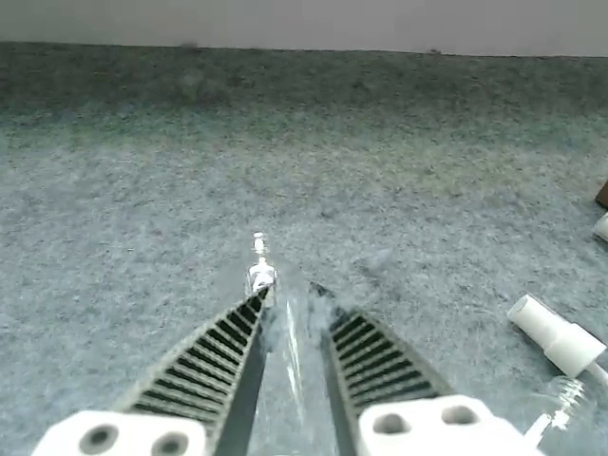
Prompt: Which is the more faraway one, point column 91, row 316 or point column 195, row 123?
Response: point column 195, row 123

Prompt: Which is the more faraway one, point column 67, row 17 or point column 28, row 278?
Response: point column 67, row 17

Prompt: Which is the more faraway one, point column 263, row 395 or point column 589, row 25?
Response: point column 589, row 25

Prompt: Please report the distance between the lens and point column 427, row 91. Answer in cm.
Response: 39.3

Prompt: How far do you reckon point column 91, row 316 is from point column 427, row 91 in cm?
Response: 32.8

